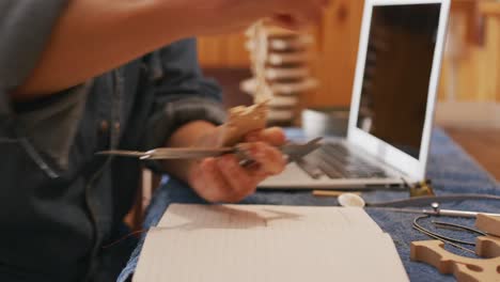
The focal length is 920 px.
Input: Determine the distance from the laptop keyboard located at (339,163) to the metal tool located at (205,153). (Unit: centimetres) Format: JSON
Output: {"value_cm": 27.0}
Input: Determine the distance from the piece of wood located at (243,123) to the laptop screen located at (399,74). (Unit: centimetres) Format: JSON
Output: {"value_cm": 29.7}
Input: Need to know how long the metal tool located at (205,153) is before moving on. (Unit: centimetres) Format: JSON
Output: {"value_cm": 23.5}
